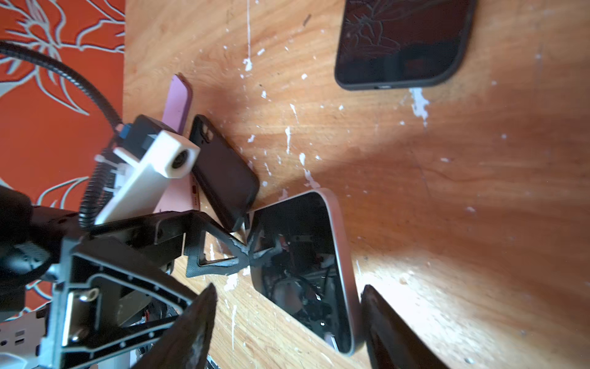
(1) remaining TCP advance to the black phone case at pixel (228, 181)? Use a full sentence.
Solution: Looking down the gripper's axis, the fingertips are behind the black phone case at pixel (228, 181) by 16 cm.
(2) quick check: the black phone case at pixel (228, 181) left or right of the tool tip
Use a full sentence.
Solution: Horizontally, the black phone case at pixel (228, 181) is offset from the gripper to the left.
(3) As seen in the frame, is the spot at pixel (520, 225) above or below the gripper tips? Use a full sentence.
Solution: In the frame, the spot at pixel (520, 225) is above the gripper tips.
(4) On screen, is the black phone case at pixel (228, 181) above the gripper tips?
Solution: Yes.
